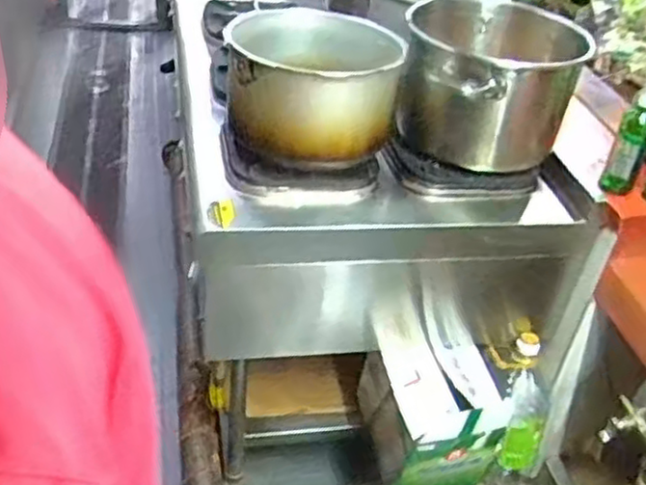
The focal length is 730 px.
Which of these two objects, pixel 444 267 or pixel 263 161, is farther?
pixel 444 267

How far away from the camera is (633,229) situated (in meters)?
1.360

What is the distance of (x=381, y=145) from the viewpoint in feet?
4.922

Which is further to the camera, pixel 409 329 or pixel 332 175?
pixel 409 329

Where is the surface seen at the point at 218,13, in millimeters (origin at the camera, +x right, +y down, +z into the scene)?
(-293, -640, 2034)

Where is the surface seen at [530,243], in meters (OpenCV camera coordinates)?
(0.434, 0.002, 1.530)

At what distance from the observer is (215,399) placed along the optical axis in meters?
1.631

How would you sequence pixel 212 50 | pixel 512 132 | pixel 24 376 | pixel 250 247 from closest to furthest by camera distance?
pixel 24 376 < pixel 512 132 < pixel 212 50 < pixel 250 247

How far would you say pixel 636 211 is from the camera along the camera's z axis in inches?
53.98

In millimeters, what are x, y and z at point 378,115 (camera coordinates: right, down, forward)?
(105, -241, 1382)

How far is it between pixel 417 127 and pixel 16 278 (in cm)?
127.3

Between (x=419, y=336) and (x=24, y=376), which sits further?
(x=419, y=336)

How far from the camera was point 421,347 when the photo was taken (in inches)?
61.68

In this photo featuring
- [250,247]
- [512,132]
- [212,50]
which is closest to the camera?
[512,132]

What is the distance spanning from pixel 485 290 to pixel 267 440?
0.622m

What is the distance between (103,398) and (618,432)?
1.232m

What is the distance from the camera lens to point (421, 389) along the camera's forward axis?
1.489 m

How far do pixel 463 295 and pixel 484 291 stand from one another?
4.9 centimetres

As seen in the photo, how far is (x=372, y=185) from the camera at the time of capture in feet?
4.828

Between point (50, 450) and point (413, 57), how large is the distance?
1.299m

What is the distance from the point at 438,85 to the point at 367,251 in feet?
1.489

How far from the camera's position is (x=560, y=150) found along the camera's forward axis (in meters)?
1.583

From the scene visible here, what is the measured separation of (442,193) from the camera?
1.489m
